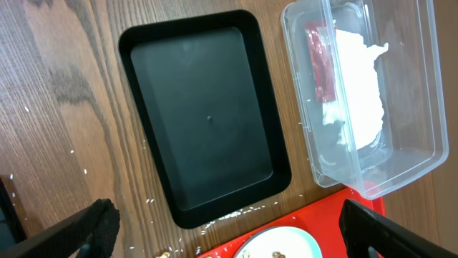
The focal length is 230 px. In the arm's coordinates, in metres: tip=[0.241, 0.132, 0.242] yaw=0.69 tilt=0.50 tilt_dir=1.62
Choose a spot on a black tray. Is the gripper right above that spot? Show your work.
Black tray: pixel (195, 61)
Spot straight below the gripper: (173, 141)
Offset right in the picture ≈ 0.031 m
Offset up in the picture ≈ 0.117 m
Picture right, in the arm's axes = (cos(yaw), sin(yaw)) = (cos(0.69), sin(0.69)) = (0.771, 0.637)
Picture up, in the arm's axes = (-sin(yaw), cos(yaw)) = (-0.637, 0.771)
Move = offset right × picture right + offset up × picture up = 0.031 × (0.771, 0.637) + 0.117 × (-0.637, 0.771) = (-0.051, 0.110) m
Target = tip + move = (0.241, 0.132) + (-0.051, 0.110) = (0.190, 0.242) m
Length of the move = √((-0.051)² + 0.110²) = 0.121 m
Lined up (within 0.02 m)? 0.121 ≥ 0.02, so no
